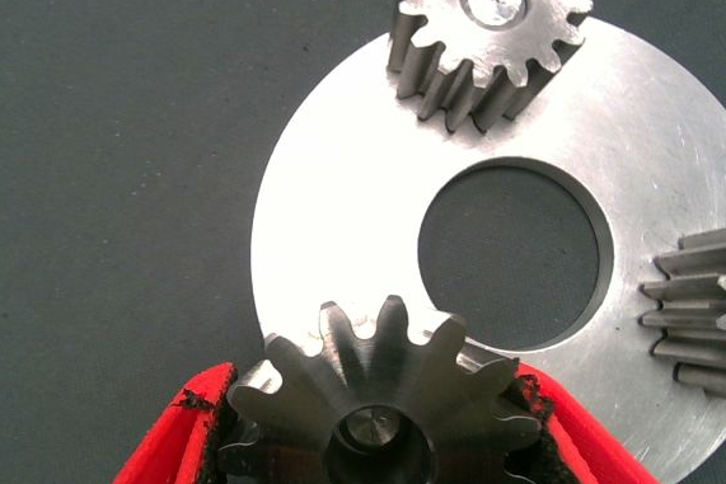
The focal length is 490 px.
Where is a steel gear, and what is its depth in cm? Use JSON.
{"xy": [691, 314], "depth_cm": 11.1}
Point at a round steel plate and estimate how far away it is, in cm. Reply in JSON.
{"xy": [626, 130], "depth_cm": 13.1}
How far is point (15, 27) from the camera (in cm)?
13.8
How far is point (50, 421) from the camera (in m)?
0.125
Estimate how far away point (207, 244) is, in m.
0.132
